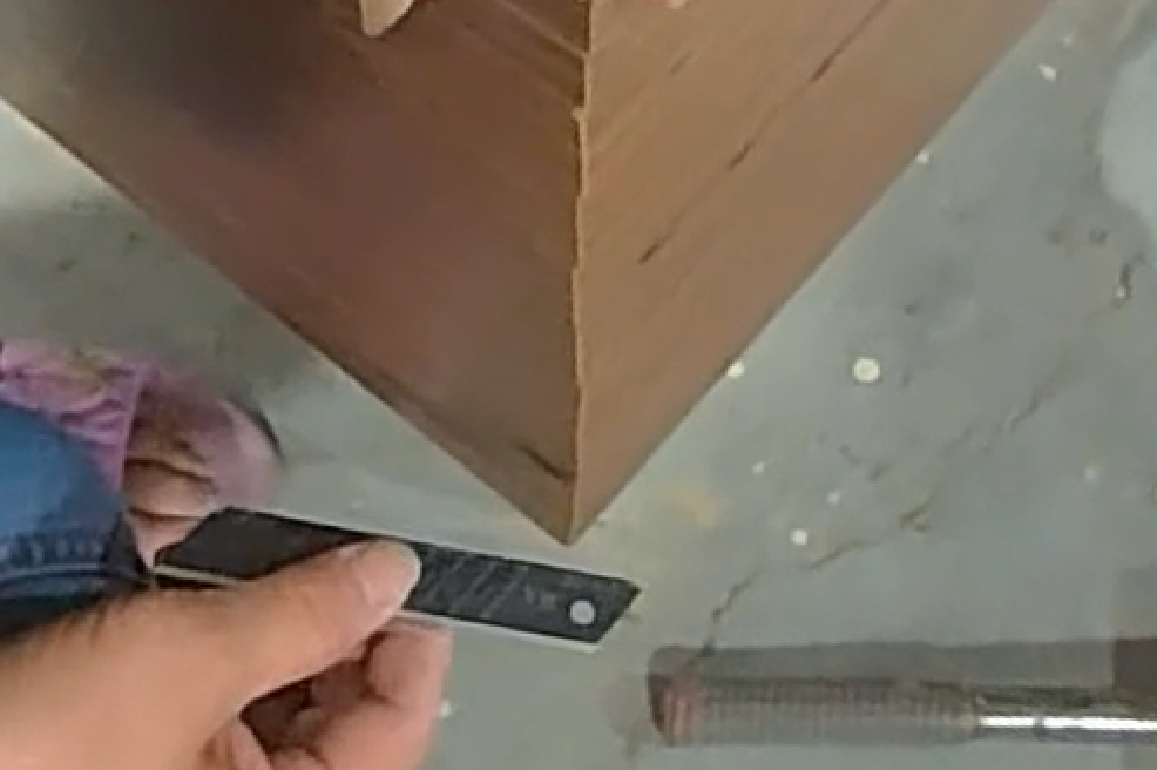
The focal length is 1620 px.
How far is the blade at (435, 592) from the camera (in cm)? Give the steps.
Endpoints: (177, 540), (628, 611)
Real span ≈ 10.1 cm
Span in the image = sqrt((628 - 177)^2 + (611 - 540)^2) = 457 px
Depth = focal length * real span / span in the image = 1620 * 10.1 / 457 = 35.8 cm
